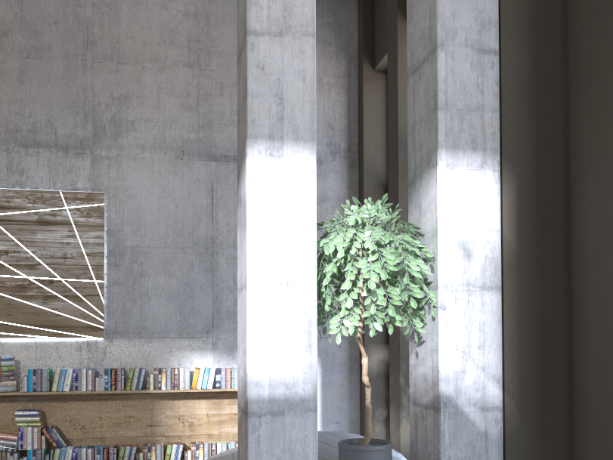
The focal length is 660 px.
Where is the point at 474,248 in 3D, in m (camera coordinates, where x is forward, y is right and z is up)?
(4.03, 1.01, -0.11)

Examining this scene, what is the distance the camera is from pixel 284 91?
3944mm

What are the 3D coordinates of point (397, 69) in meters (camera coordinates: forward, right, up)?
(6.51, 0.85, 1.48)

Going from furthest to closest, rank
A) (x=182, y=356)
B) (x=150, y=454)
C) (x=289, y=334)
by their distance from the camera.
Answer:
(x=182, y=356), (x=150, y=454), (x=289, y=334)

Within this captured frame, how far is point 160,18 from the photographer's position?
7401mm

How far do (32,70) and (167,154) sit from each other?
62.1 inches

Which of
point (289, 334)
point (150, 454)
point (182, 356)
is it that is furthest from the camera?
point (182, 356)

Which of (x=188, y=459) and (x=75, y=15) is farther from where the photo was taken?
(x=75, y=15)

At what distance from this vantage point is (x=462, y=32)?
4.23 metres

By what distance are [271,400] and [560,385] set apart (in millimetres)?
1791

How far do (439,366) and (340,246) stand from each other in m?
0.93

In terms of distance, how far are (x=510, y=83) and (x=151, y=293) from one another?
4.21 m

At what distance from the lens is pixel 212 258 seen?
710 cm

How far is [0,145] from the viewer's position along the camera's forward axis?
6838 millimetres

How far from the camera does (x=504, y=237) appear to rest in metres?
4.08

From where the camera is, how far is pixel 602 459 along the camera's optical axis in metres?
3.68

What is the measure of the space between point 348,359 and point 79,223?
320 cm

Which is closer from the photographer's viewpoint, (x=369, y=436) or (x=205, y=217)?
(x=369, y=436)

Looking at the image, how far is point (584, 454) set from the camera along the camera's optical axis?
383 cm

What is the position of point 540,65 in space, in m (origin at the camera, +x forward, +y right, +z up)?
(4.31, 1.44, 1.00)

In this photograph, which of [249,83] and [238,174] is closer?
[249,83]

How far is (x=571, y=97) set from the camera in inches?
168

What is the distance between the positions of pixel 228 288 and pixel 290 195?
342 cm
